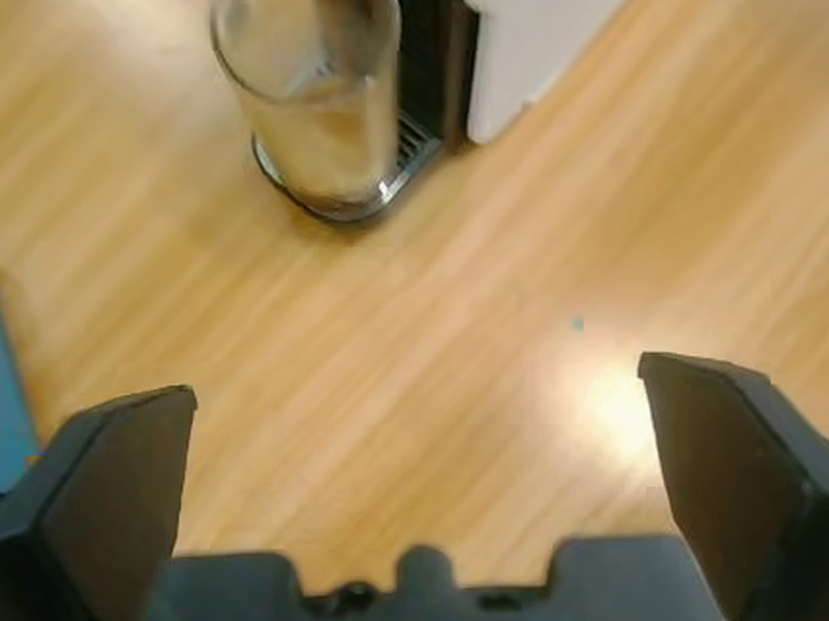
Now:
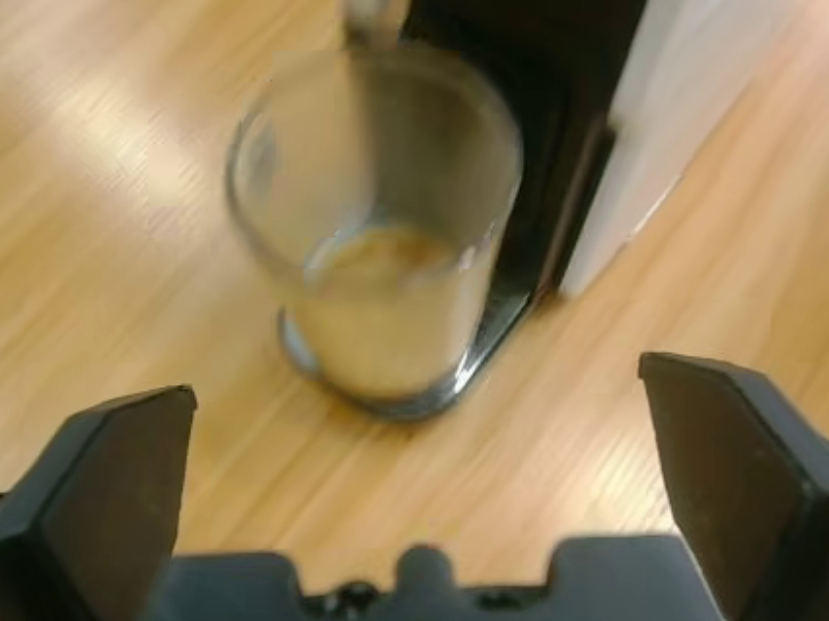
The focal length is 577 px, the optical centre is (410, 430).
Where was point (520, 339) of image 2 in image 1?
[440, 174]
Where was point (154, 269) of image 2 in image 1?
[159, 98]
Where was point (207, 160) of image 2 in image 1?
[202, 8]
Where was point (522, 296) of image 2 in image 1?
[437, 137]
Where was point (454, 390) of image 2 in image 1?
[380, 201]
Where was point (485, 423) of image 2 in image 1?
[404, 237]
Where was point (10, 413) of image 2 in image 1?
[52, 203]
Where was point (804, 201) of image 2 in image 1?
[674, 82]
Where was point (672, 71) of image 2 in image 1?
out of view
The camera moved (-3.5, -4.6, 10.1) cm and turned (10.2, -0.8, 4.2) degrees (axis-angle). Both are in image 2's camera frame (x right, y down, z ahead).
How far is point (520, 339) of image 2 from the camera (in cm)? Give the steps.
Same point in image 1: (440, 174)
Lens distortion: small
With the camera's turn undone = (440, 174) rotated by (-10.2, 0.8, -4.2) degrees = (432, 287)
Disparity in x = 432 - 520 = -88 px
Pixels from centre = 432 - 410 = 22 px
Depth = (focal length * move right - pixels from centre * move ahead) / disparity = (577 * (-3.5) - 22 * 10.1) / (-88) = (-2019.5 - 222.2) / (-88) = -2241.7 / (-88) = 25.5 cm
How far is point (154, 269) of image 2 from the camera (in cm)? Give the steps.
Same point in image 1: (159, 98)
Lens distortion: small
With the camera's turn undone = (159, 98) rotated by (-10.2, 0.8, -4.2) degrees = (169, 241)
Disparity in y = 241 - 269 = -28 px
Pixels from centre = 241 - 430 = -189 px
Depth = (focal length * move down - pixels from centre * move ahead) / disparity = (577 * (-4.6) - (-189) * 10.1) / (-28) = (-2654.2 - (-1908.9)) / (-28) = -745.3 / (-28) = 26.6 cm
